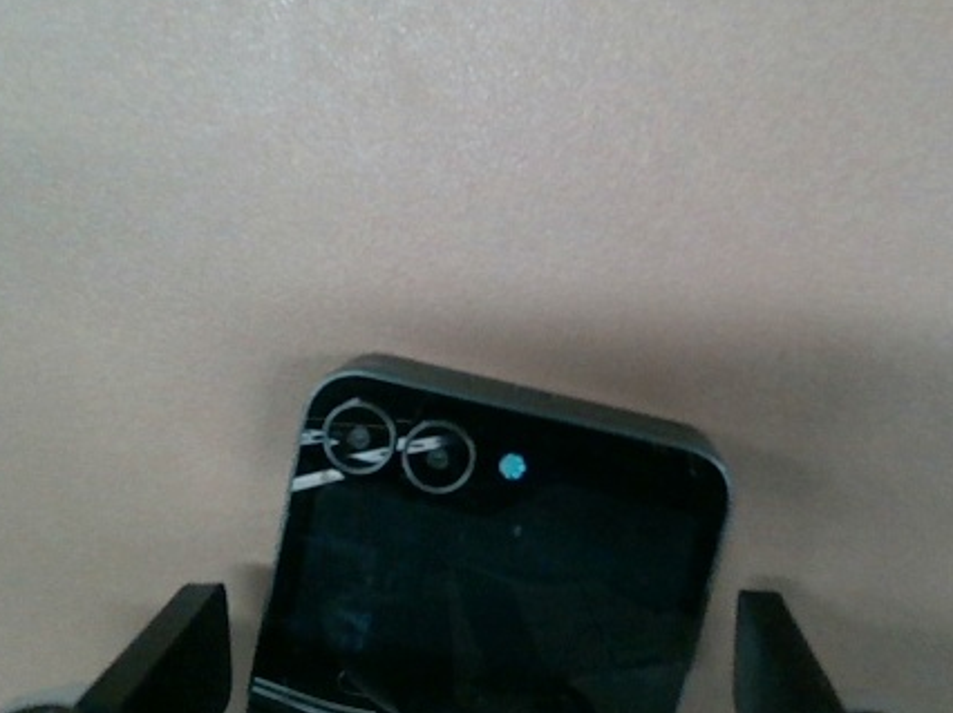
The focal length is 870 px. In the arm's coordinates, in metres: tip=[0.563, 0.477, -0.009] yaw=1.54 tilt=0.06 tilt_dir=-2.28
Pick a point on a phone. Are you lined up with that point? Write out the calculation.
Phone: pixel (484, 615)
Spot straight below the gripper: (490, 611)
Gap right in the picture ≈ 0.001 m
Gap up in the picture ≈ 0.009 m
Picture right, in the arm's axes = (cos(yaw), sin(yaw)) = (cos(1.54), sin(1.54)) = (0.031, 1.000)
Picture up, in the arm's axes = (-sin(yaw), cos(yaw)) = (-1.000, 0.031)
Move = gap right × picture right + gap up × picture up = 0.001 × (0.031, 1.000) + 0.009 × (-1.000, 0.031) = (-0.009, 0.001) m
Goal = tip + move = (0.563, 0.477) + (-0.009, 0.001) = (0.554, 0.478) m
Length of the move = √((-0.009)² + 0.001²) = 0.009 m
Lined up (within 0.02 m)? 0.009 < 0.02, so yes
